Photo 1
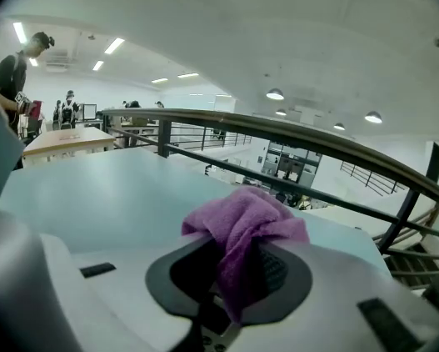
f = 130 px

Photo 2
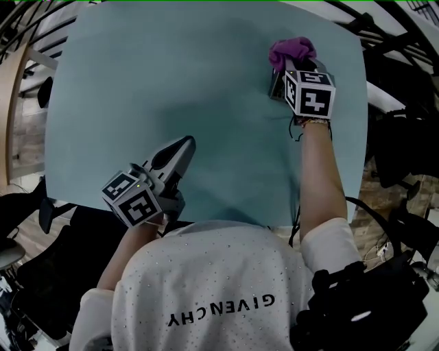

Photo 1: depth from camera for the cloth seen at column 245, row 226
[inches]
3.5
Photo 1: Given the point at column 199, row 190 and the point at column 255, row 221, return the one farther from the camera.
point at column 199, row 190
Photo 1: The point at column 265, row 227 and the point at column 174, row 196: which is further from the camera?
point at column 174, row 196
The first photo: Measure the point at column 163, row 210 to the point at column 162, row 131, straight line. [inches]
23.9
